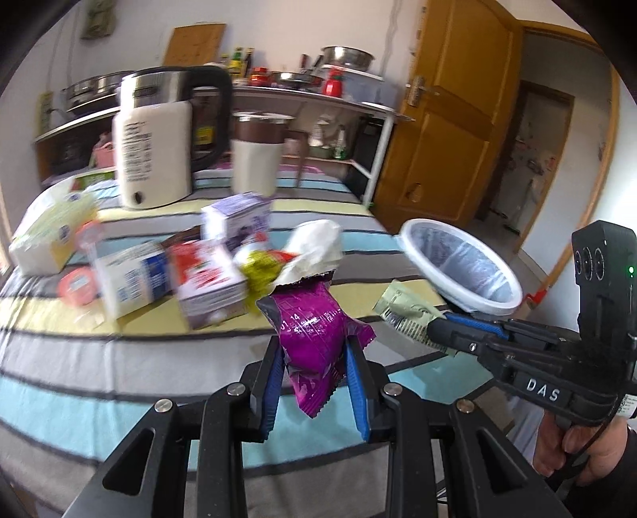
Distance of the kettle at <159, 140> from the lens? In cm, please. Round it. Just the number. 25
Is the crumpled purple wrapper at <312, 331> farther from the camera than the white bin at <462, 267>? no
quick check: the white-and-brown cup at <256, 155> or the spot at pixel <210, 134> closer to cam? white-and-brown cup at <256, 155>
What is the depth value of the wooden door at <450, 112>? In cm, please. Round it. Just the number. 95
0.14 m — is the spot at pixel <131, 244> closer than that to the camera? no
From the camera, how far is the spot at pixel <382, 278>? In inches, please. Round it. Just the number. 11
